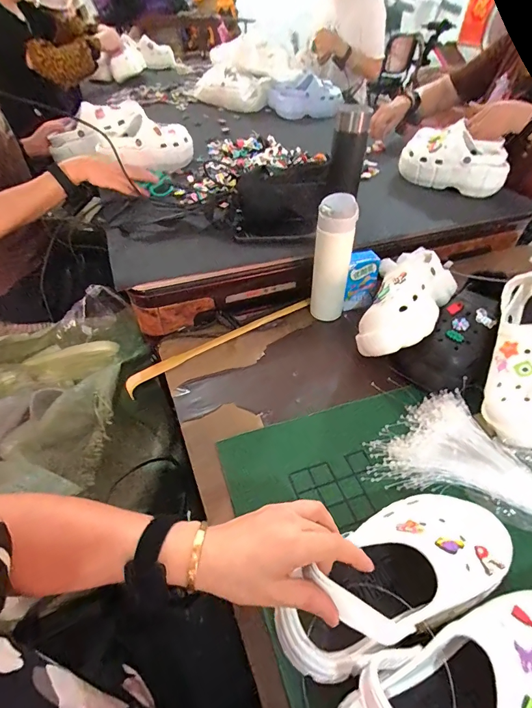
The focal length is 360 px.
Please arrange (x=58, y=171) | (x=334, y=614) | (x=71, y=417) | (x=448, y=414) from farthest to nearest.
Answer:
(x=58, y=171) → (x=71, y=417) → (x=448, y=414) → (x=334, y=614)

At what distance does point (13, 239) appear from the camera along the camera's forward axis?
2.615 ft

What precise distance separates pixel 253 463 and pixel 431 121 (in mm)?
1256

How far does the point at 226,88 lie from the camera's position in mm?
1304

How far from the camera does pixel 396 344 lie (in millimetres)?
565

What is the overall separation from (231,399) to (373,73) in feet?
6.353

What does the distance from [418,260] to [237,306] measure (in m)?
0.342

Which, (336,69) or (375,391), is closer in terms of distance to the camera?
(375,391)

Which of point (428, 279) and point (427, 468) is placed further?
point (428, 279)

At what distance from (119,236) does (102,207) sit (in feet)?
0.575

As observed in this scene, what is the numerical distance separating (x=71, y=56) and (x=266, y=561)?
6.403 ft

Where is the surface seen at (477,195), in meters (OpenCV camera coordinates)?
(0.503, -0.378, 0.867)

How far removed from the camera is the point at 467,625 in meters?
0.294

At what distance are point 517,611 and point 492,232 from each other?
80.7 centimetres

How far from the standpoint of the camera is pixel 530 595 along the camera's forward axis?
33.7cm

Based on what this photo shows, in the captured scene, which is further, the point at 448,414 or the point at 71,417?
the point at 71,417

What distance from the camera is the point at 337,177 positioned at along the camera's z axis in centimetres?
67.7

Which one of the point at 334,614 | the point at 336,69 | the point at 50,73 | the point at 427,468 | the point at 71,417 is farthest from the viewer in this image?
the point at 336,69

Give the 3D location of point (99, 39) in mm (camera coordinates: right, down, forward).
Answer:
(-670, -1271, 1466)

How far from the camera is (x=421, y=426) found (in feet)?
1.724

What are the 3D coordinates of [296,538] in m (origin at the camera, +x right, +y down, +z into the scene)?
(0.024, 0.145, 0.284)

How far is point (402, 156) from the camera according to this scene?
0.935 meters

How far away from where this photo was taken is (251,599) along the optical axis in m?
0.285
